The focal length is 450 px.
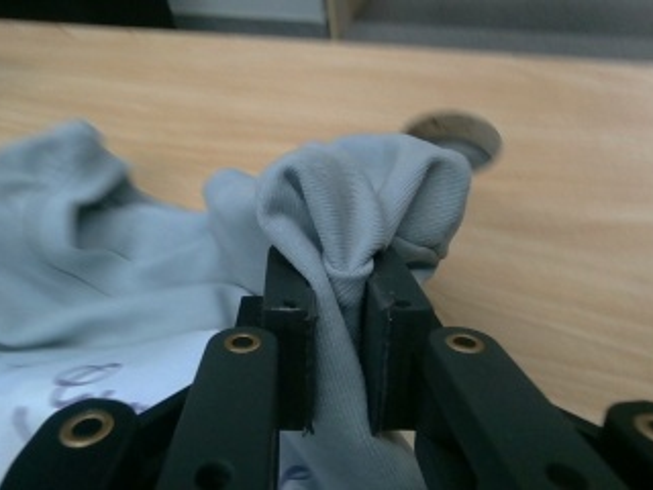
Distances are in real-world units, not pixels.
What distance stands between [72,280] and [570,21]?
142.0 centimetres

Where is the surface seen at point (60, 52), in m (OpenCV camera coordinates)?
(-0.219, -0.159, 0.346)

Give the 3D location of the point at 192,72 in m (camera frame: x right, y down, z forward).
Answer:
(-0.093, -0.119, 0.300)

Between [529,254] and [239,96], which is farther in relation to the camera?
[239,96]

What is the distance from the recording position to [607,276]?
6.80 inches

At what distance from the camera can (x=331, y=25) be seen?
4.265 ft

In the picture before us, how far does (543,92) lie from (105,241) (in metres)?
0.23

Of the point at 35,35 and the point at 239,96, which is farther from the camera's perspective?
the point at 35,35

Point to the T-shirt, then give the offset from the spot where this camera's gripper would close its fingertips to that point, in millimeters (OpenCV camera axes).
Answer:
[360,215], offset (7, -13, -19)

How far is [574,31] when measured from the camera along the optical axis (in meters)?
1.19

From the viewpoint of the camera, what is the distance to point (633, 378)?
5.88 inches

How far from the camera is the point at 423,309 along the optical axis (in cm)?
7.5

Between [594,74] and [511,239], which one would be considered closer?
[511,239]

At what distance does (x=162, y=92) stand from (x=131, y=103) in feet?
0.07

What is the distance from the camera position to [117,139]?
0.862 ft

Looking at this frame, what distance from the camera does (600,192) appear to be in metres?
0.20

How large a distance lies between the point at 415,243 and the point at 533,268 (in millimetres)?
84

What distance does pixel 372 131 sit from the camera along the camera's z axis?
23.8 centimetres
